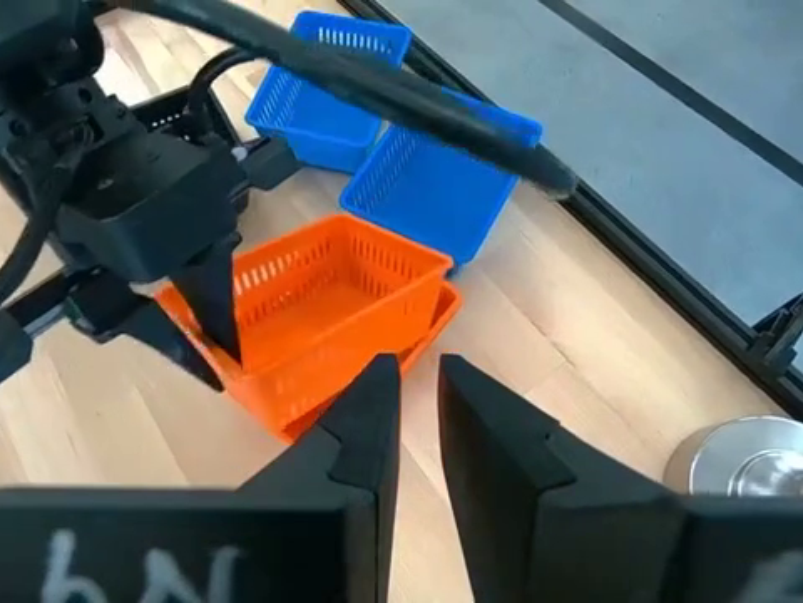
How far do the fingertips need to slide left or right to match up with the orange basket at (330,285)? 3.4cm to the left
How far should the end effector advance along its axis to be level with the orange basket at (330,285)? 28.9cm
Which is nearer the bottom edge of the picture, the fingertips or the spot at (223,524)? the spot at (223,524)
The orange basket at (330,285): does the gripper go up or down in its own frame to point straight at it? down
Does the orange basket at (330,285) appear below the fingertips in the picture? no
